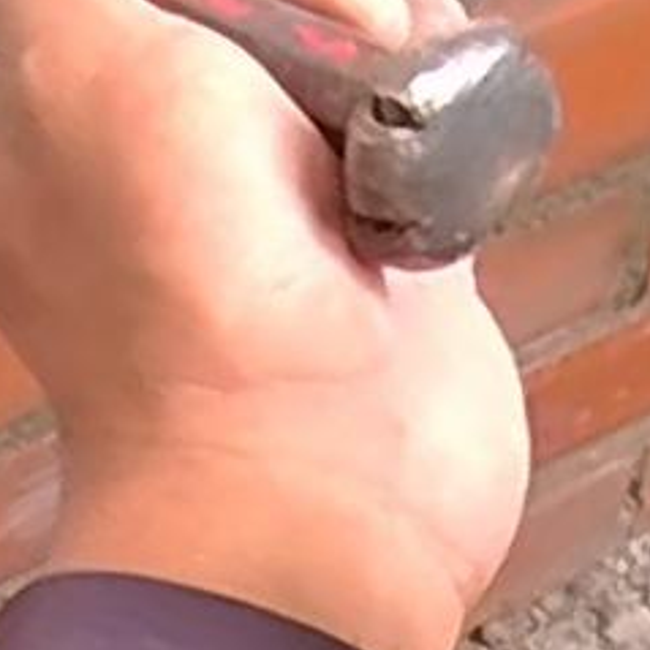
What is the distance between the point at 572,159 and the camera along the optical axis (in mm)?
470

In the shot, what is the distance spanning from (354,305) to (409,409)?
0.018 meters

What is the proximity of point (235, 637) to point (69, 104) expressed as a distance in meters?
0.068

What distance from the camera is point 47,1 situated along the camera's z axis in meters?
0.221

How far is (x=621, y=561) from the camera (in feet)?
2.137

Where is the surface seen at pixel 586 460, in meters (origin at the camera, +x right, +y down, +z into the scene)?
(0.091, 0.047, 0.605)

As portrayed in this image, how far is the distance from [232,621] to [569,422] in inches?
16.18

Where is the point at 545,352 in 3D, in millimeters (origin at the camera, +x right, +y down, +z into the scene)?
(68, 9, 544)

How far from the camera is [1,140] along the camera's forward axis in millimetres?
220

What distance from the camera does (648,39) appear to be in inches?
17.60

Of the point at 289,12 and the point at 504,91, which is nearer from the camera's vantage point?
the point at 504,91

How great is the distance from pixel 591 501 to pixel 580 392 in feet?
0.190

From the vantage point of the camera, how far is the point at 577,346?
548mm

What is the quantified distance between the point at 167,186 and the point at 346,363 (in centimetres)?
3.0

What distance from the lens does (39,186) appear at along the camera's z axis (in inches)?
8.46

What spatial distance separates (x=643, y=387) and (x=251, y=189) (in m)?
0.412

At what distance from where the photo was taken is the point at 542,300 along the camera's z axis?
51.2 centimetres

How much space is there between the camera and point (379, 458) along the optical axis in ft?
0.697

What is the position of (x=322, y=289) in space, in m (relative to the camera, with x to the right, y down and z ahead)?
(0.000, -0.004, 0.203)
